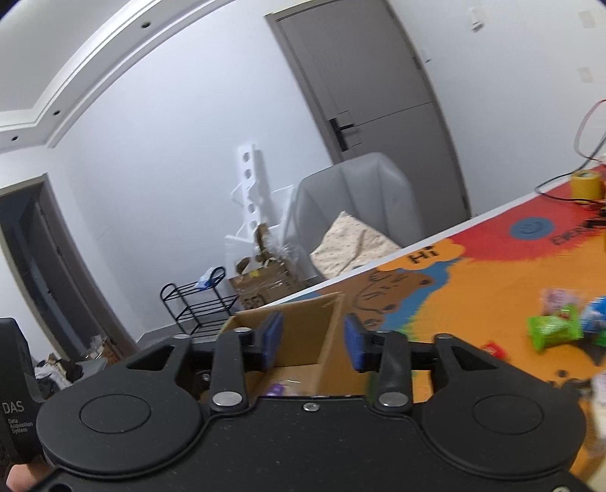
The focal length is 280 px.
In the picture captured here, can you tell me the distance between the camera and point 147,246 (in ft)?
6.97

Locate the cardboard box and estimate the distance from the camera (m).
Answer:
(303, 318), 0.322 m

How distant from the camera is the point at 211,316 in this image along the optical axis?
2.21 metres

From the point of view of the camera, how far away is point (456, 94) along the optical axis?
1353mm

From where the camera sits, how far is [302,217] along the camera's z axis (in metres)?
1.08

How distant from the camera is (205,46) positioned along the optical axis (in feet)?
5.16

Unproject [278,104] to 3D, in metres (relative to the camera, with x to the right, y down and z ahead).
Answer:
(-0.218, -0.981, 1.733)

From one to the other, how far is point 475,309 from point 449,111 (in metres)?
1.75

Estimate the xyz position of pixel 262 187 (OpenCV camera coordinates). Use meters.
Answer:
(-0.330, -0.426, 1.893)

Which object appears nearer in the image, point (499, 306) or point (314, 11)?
point (499, 306)

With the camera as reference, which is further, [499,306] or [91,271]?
[91,271]

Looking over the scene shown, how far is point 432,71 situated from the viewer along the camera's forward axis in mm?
1479

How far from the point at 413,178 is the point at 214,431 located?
6.667ft

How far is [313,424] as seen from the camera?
0.165ft

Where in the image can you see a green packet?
[555,331]

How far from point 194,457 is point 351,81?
2012mm

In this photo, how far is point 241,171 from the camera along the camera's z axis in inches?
72.50

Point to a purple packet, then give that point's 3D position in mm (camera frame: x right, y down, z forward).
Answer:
(276,388), at (-38, 152, 285)

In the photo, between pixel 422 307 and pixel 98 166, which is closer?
pixel 422 307

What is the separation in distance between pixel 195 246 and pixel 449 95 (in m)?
2.12
